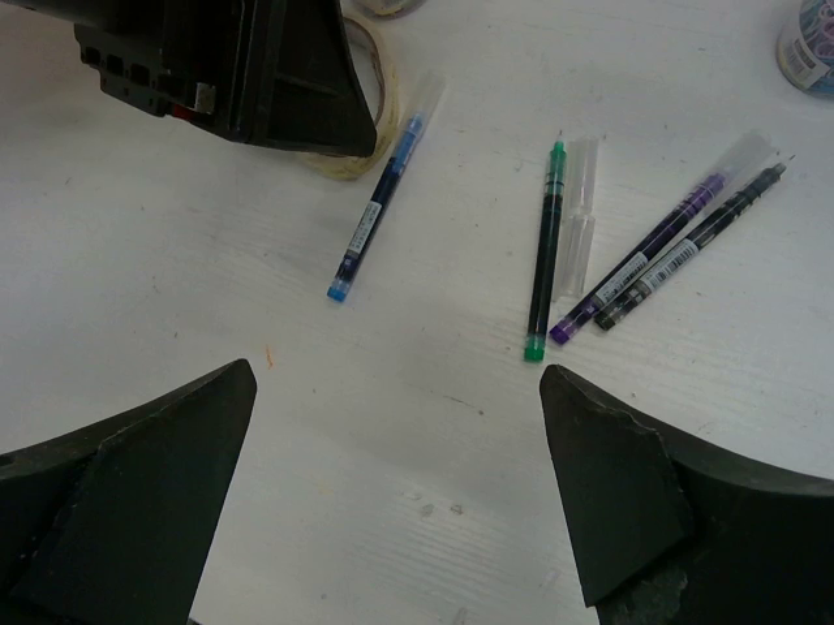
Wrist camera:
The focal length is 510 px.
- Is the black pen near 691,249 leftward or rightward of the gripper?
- Right
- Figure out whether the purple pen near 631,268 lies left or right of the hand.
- Right
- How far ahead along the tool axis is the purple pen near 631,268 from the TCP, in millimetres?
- 93 mm
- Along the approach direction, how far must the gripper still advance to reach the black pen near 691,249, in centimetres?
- 9.8 cm
